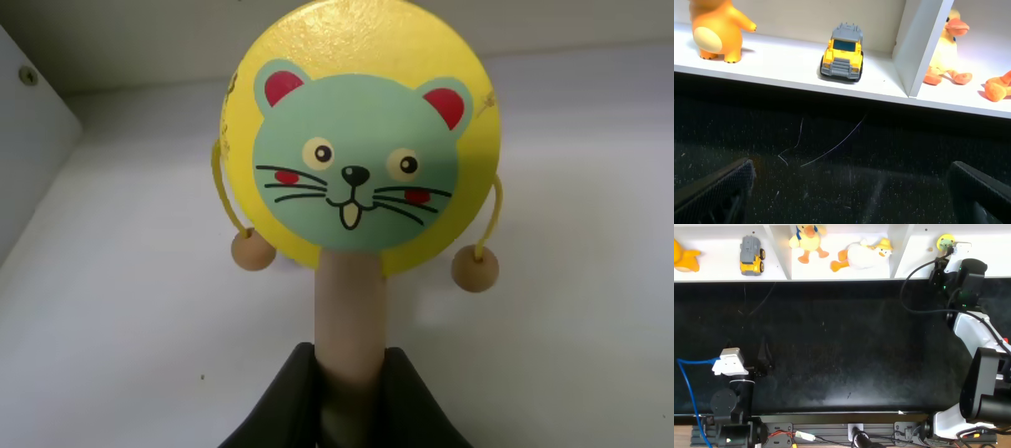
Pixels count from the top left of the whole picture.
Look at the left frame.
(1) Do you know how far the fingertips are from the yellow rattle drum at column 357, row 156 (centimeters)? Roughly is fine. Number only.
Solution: 5
